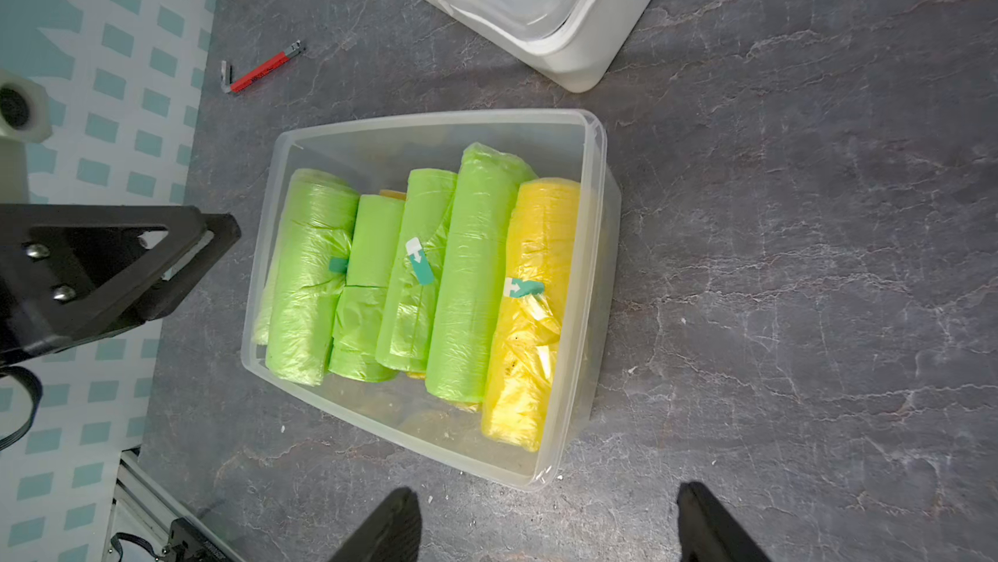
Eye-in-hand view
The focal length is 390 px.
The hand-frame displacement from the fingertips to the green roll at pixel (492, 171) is 3.3 cm to the left, 4.5 cm up and 17.9 cm forward.
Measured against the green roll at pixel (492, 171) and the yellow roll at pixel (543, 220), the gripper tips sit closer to the yellow roll.
